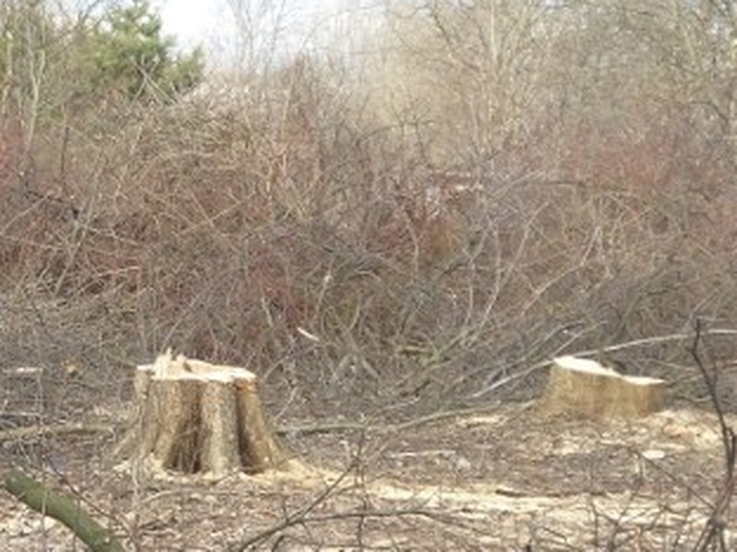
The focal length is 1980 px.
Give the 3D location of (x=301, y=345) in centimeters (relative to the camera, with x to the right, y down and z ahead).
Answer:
(-44, 45, 1283)

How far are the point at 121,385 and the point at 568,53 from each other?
19350 millimetres

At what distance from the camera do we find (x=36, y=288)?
12.7 m

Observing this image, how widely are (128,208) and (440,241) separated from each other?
7.36ft

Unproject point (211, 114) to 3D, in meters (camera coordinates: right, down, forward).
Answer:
(-1.18, -1.21, 14.80)

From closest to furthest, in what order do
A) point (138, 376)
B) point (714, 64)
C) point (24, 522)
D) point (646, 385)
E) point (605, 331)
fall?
point (24, 522) < point (138, 376) < point (646, 385) < point (605, 331) < point (714, 64)

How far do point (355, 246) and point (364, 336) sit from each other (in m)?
0.68

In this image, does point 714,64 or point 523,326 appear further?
point 714,64

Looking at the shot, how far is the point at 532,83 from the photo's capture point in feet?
92.0

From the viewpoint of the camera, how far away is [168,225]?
1402 centimetres

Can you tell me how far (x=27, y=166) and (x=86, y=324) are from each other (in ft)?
8.39

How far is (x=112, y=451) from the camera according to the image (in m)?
9.10

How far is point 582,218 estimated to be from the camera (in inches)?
561

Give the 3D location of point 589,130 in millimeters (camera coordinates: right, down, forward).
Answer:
(1862, -1224, 16940)

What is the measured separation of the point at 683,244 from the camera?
558 inches

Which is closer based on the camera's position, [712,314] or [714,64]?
[712,314]

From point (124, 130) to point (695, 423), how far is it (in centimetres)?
571

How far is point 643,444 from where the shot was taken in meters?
10.3

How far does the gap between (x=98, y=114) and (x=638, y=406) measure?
6374 mm

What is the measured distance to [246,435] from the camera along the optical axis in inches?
354

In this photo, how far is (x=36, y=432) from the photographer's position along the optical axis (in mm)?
8862

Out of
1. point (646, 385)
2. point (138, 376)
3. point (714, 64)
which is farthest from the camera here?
point (714, 64)

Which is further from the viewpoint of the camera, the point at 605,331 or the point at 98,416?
the point at 605,331
